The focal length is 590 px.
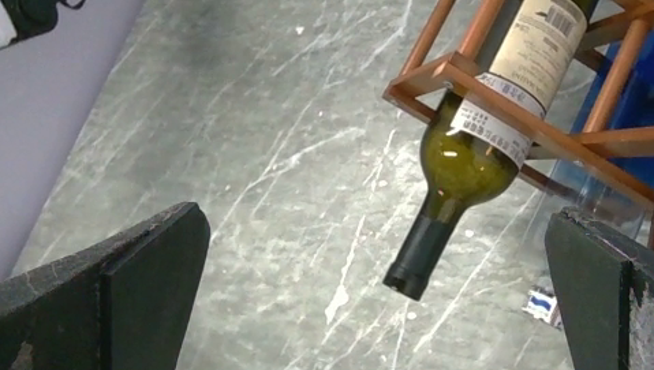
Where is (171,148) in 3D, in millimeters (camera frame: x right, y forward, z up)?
(-200, 801, 49)

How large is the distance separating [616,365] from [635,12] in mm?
360

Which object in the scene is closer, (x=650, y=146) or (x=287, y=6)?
(x=650, y=146)

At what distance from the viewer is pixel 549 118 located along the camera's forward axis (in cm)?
55.5

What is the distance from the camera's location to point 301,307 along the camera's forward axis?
0.62m

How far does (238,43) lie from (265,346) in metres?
0.41

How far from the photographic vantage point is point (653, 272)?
0.09 m

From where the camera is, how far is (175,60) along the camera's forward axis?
0.86 meters

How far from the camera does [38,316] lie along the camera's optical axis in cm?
8.9

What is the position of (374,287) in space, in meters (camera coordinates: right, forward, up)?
(0.049, 0.590, -0.100)

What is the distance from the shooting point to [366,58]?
0.69m

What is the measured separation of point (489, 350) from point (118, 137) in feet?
1.94

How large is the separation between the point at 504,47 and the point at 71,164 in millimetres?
693

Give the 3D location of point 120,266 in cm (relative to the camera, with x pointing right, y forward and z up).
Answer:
(-3.6, 11.1, -1.4)

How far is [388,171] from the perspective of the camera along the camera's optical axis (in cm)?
62.6

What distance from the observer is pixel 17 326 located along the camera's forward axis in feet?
0.28

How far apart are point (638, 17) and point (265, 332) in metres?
0.46

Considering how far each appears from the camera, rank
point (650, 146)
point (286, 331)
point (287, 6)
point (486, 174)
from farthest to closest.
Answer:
point (287, 6) > point (286, 331) > point (486, 174) > point (650, 146)

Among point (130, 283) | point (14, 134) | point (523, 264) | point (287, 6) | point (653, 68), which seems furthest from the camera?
point (14, 134)

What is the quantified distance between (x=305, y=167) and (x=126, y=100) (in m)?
0.34

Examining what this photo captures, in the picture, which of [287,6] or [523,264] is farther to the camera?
[287,6]

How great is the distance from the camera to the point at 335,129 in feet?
2.23

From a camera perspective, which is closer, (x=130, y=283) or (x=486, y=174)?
(x=130, y=283)
